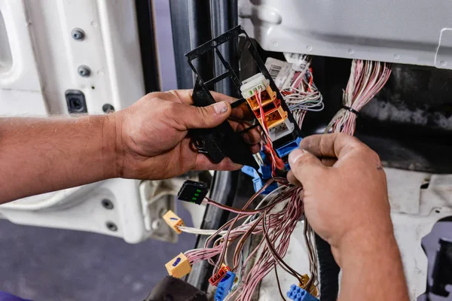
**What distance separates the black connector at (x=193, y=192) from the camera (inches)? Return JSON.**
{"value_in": 27.9}

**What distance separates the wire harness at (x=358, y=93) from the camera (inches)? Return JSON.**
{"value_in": 29.6}

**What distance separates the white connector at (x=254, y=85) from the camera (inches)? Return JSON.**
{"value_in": 25.7}

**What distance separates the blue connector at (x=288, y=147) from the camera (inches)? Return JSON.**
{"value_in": 26.9}

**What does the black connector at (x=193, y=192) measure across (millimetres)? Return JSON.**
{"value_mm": 23}

